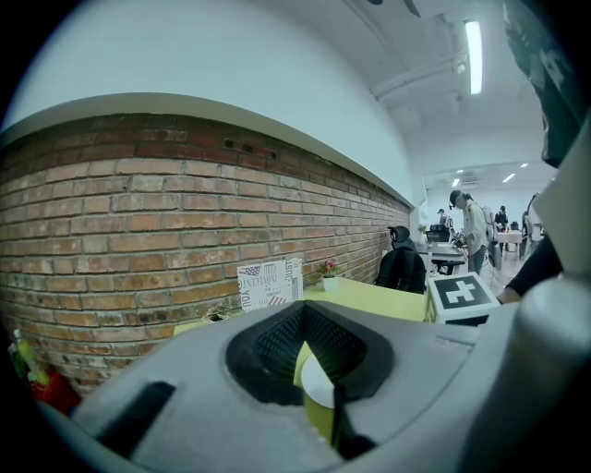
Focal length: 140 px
Relative to the camera, the surface at (x=391, y=214) sits at a depth of 61.5 in.
Relative to the camera, the surface at (x=333, y=218) sits at a depth of 31.6 in.
Relative to the camera, the surface at (x=257, y=196) sits at a depth of 20.3 in.
